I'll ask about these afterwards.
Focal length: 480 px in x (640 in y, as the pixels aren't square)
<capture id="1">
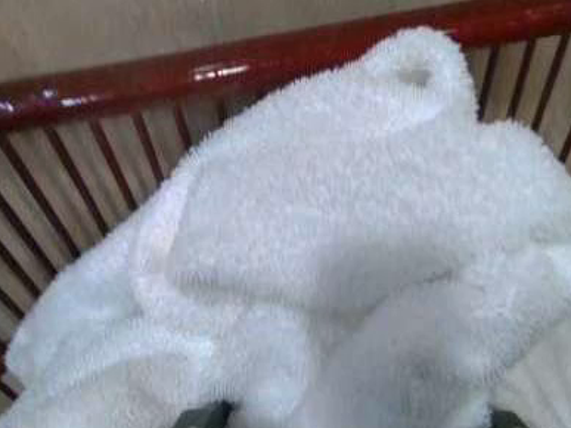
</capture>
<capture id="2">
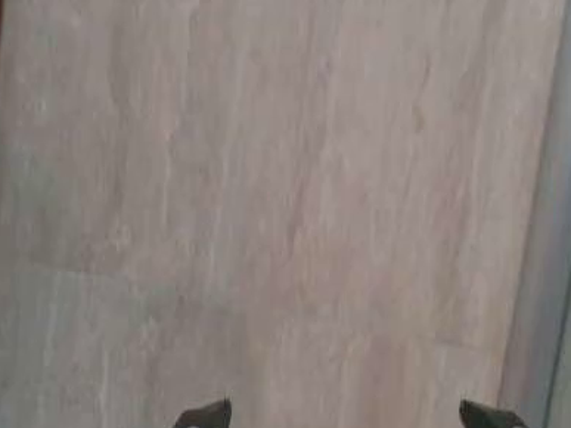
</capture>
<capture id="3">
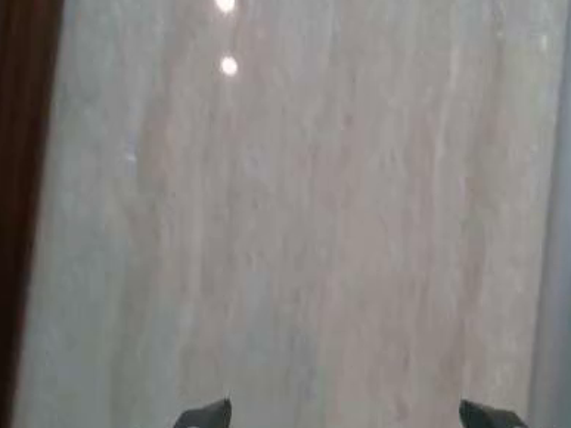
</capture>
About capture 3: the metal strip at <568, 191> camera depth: 47.6 centimeters.
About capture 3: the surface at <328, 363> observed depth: 46.0 centimeters.
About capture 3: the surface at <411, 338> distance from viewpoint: 47.0 centimeters.
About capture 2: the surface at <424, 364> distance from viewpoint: 46.5 centimeters.
